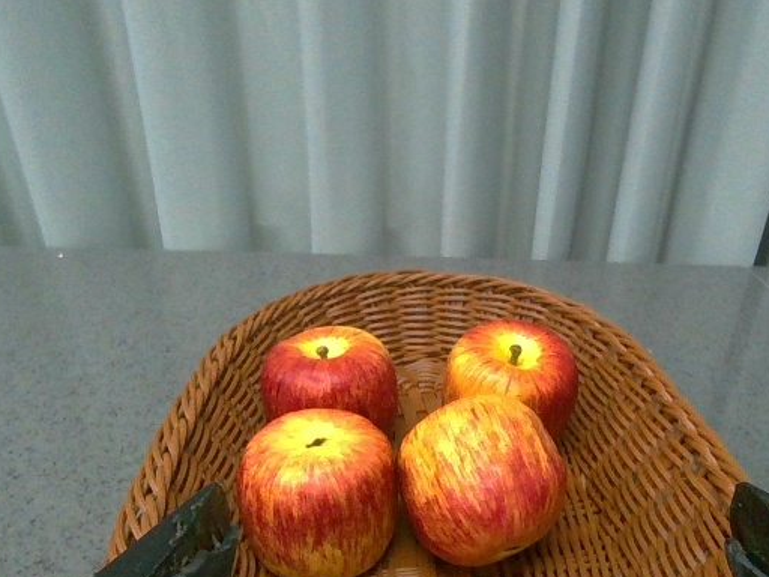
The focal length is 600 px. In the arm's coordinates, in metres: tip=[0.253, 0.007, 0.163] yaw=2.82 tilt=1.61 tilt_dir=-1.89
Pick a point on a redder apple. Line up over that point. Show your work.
Redder apple: at (317, 471)
Going straight down, the gripper lands: below the picture
Error right in the picture ≈ -0.045 m
Error up in the picture ≈ 0.104 m
Picture right, in the arm's axes = (cos(yaw), sin(yaw)) = (cos(2.82), sin(2.82)) = (-0.949, 0.316)
Picture up, in the arm's axes = (-sin(yaw), cos(yaw)) = (-0.316, -0.949)
Move = error right · picture right + error up · picture up = -0.045 · (-0.949, 0.316) + 0.104 · (-0.316, -0.949) = (0.010, -0.113) m
Goal = tip + move = (0.253, 0.007) + (0.010, -0.113) = (0.263, -0.106) m
Distance to move = √(0.010² + (-0.113)²) = 0.113 m
Lined up before the move (within 0.02 m)? 0.113 ≥ 0.02, so no
